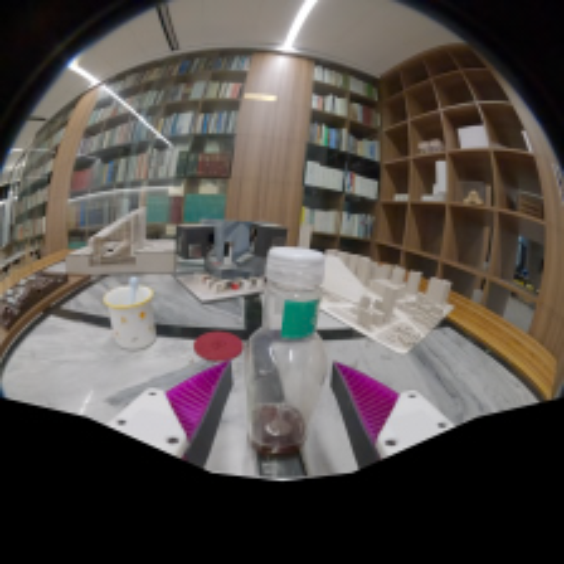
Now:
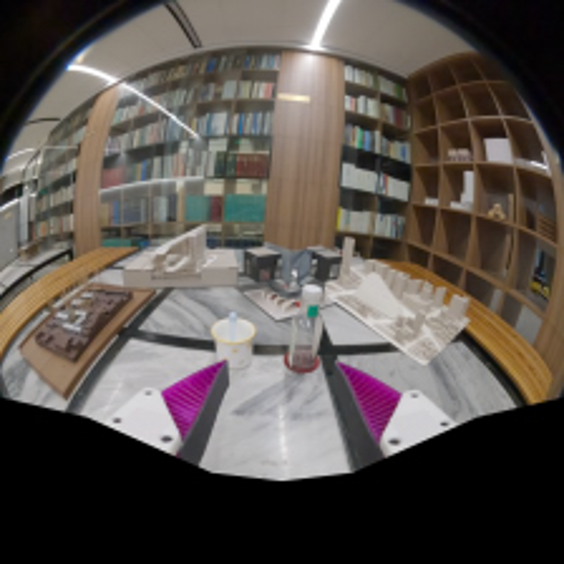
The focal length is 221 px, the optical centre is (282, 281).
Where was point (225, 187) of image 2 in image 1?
[185, 187]
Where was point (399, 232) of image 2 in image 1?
[367, 232]
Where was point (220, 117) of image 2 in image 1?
[185, 116]
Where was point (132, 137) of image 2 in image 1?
[102, 138]
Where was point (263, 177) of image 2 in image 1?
[225, 177]
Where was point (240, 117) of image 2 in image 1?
[205, 116]
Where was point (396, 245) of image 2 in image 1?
[365, 245]
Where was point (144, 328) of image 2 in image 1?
[66, 307]
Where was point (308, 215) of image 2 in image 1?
[270, 214]
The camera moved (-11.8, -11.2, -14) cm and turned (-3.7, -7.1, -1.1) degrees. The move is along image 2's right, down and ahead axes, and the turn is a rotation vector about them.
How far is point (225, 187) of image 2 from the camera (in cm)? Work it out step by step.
In image 1: (185, 187)
Lens distortion: too large to triangulate
Depth ≈ 213.1 cm
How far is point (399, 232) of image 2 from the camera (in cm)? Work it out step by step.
In image 1: (367, 232)
Lens distortion: too large to triangulate
Depth ≈ 243.3 cm
